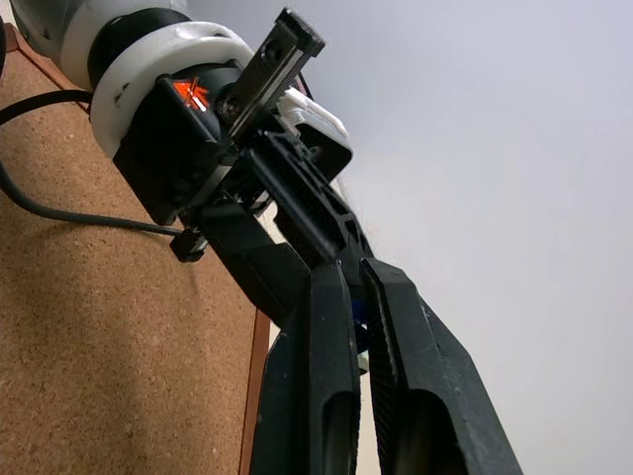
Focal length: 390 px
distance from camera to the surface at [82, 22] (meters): 0.14
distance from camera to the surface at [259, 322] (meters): 0.33
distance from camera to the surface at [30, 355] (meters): 0.17
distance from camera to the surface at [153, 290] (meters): 0.25
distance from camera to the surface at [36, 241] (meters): 0.20
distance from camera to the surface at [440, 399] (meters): 0.06
